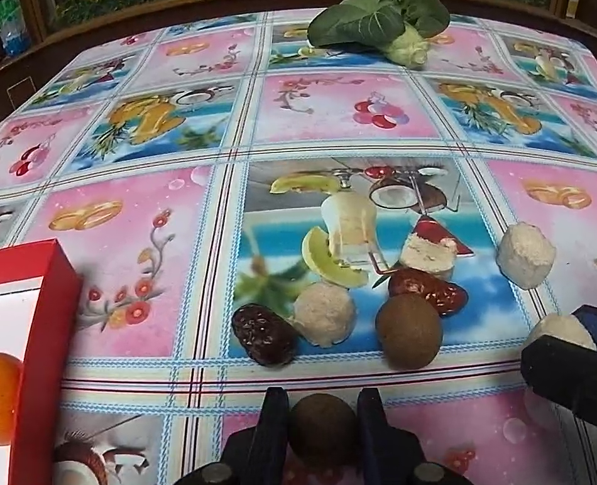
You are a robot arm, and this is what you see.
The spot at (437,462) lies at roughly 105 mm from the camera.
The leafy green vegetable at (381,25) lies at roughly 330 mm from the camera.
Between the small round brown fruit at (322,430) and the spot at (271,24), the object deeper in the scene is the spot at (271,24).
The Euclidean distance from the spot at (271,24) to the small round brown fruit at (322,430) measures 462 mm.
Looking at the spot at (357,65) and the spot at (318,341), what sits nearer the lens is the spot at (318,341).
